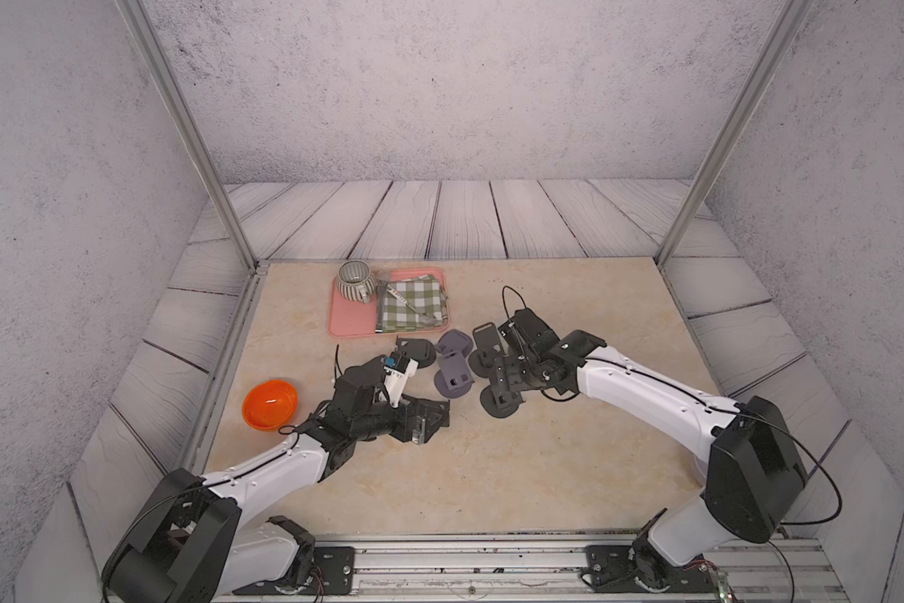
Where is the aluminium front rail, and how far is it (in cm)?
(786, 576), 74.2 cm
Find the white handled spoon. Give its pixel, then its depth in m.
(429, 319), 1.078 m
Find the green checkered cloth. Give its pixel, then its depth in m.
(425, 294), 1.144 m
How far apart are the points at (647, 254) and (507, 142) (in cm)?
56.7
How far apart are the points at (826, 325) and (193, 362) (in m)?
1.252
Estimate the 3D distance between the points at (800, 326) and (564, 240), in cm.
56.1
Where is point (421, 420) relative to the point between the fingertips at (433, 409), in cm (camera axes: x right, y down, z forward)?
-2.1, -0.9, -10.0
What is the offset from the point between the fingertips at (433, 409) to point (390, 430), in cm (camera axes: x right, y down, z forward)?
-7.5, 1.2, -8.7
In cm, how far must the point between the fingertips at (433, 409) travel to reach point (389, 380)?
12.3
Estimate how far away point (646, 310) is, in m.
1.132
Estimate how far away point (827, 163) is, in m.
0.743
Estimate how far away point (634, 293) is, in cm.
117.9
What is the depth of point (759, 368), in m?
0.918
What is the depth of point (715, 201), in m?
1.042
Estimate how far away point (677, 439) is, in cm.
50.1
